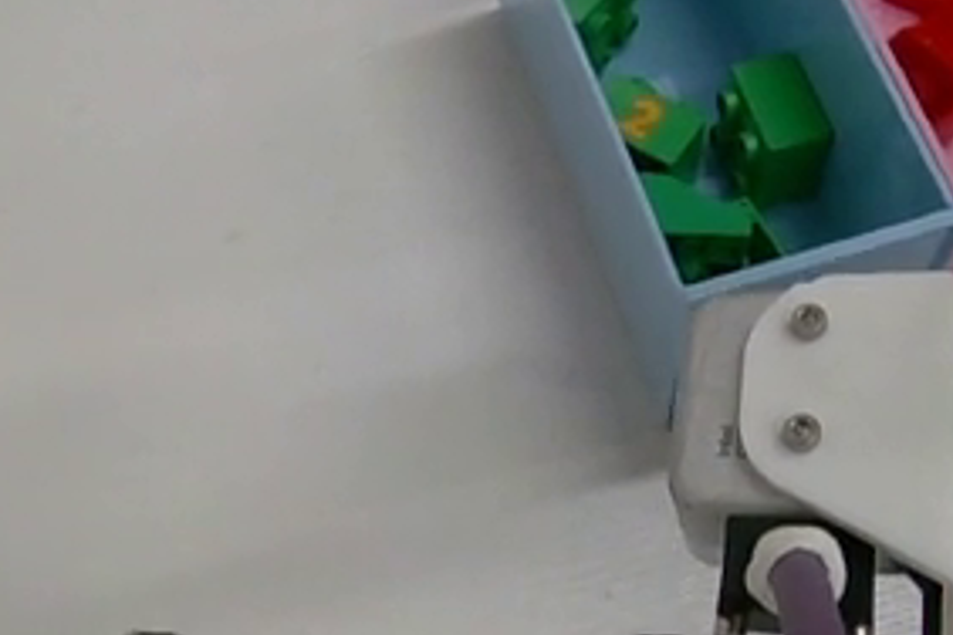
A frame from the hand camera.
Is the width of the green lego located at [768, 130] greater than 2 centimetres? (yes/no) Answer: yes
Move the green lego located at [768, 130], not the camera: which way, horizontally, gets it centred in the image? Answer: left
